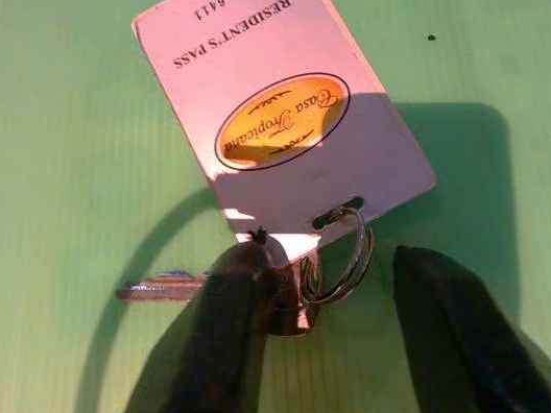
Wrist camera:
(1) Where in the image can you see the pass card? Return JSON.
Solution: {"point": [282, 111]}
